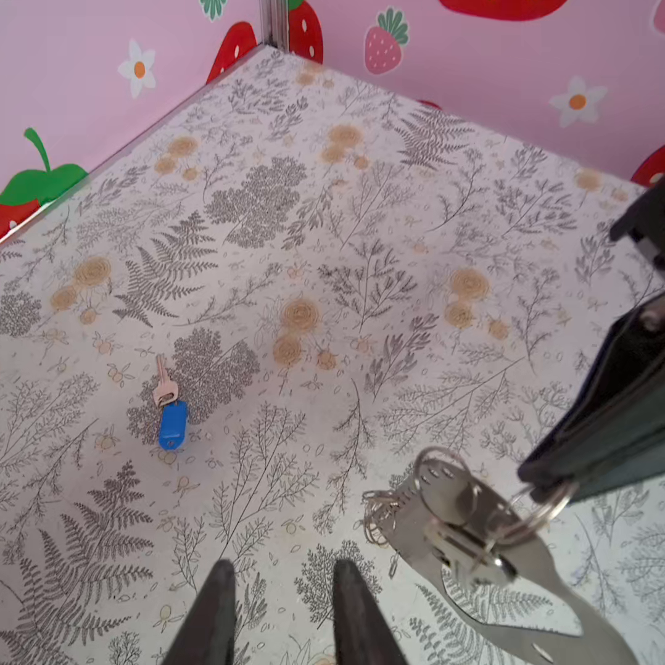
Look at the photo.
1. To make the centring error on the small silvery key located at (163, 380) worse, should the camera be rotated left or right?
right
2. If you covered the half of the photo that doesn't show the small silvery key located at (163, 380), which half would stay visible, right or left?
left
